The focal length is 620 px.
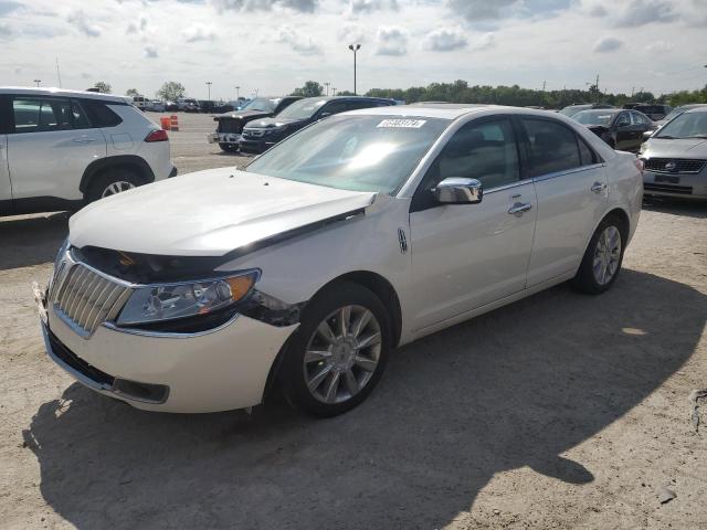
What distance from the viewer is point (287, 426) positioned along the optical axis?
3.36 metres

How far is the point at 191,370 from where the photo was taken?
2.83 meters

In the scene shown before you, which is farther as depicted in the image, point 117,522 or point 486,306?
point 486,306

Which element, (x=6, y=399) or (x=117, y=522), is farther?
(x=6, y=399)

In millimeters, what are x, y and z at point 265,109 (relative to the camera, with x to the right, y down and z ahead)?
(-2759, -4876, 19625)

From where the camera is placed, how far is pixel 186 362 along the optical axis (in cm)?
281

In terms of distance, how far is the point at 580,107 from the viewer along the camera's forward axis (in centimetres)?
1862

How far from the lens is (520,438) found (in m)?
3.27

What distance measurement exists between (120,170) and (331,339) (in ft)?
18.9

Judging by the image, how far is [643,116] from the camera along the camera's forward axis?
1738 centimetres

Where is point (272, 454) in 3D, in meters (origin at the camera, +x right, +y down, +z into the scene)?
(-0.40, 0.94, 3.11)

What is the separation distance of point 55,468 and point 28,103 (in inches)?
224

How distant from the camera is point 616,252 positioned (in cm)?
567

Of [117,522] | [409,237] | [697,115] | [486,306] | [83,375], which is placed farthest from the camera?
[697,115]

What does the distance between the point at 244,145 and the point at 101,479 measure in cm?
1458

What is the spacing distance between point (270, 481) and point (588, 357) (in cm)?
249

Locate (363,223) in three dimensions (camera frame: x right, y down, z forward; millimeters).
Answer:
(57, -227, 3422)

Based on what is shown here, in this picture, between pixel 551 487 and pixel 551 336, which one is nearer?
pixel 551 487

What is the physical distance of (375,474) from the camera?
2.95m

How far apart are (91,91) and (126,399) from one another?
6774mm

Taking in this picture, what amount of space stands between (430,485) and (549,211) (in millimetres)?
2509

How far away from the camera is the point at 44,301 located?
139 inches

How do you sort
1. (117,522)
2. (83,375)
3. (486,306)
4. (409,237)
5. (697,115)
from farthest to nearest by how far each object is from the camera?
(697,115), (486,306), (409,237), (83,375), (117,522)
